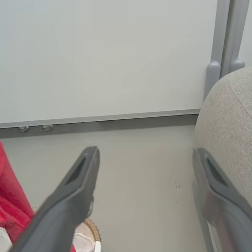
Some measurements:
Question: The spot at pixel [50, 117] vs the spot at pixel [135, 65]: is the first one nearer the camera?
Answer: No.

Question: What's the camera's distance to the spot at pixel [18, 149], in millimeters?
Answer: 867 millimetres.

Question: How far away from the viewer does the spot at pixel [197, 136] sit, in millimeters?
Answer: 482 millimetres.

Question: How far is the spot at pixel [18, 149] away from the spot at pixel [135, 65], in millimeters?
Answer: 518 millimetres.

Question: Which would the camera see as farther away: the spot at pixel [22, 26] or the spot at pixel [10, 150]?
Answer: The spot at pixel [10, 150].

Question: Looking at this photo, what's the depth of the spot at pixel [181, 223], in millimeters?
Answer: 549 millimetres.

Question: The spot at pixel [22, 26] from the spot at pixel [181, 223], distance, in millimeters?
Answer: 668 millimetres.

